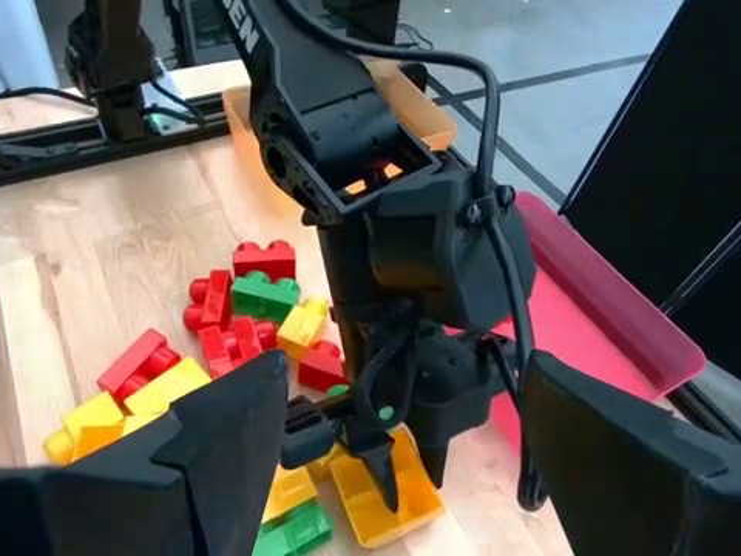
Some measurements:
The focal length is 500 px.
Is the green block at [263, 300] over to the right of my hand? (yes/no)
no
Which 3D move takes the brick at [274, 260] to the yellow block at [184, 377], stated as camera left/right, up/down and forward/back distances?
left 2.3 inches, down 4.0 inches and back 3.6 inches
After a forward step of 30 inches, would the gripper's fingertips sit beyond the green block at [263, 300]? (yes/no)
yes
